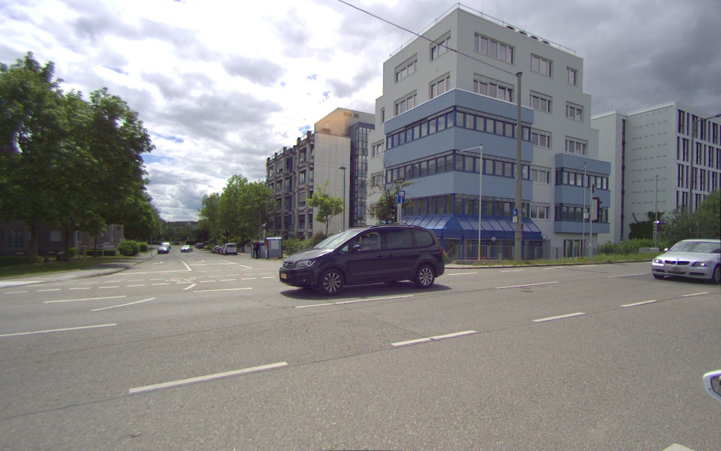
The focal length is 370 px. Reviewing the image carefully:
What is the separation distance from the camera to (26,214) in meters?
18.2

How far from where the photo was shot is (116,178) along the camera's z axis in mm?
22212

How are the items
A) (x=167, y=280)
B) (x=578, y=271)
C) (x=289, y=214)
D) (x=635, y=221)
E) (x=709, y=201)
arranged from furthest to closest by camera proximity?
(x=289, y=214) > (x=635, y=221) > (x=709, y=201) > (x=578, y=271) > (x=167, y=280)

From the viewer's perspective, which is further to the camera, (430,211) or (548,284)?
(430,211)

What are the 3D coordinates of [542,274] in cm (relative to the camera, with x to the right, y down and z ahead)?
(636, 159, 1311)

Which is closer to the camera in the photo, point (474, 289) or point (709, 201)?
point (474, 289)

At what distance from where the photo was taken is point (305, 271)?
9414mm

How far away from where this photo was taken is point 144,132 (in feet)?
78.6

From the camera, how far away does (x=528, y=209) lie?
3840 cm

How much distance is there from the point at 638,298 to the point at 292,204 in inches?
2500

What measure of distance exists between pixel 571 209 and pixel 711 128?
36.5 meters

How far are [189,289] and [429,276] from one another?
256 inches

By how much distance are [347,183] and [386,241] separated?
54.0 m

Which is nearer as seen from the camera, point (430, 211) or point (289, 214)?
point (430, 211)

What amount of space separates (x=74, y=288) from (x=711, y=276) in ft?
66.6

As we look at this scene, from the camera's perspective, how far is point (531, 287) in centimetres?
1012

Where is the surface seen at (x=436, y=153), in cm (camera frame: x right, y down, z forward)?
(668, -648, 3348)

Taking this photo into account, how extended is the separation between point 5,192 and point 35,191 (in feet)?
5.70

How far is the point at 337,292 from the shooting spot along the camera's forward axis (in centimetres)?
922

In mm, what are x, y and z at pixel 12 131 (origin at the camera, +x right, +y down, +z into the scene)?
(-18742, -4954, 19752)

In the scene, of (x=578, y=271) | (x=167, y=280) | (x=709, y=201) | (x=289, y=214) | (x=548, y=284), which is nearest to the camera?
(x=548, y=284)

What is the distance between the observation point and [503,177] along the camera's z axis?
34.9 m

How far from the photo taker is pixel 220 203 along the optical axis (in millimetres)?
78689
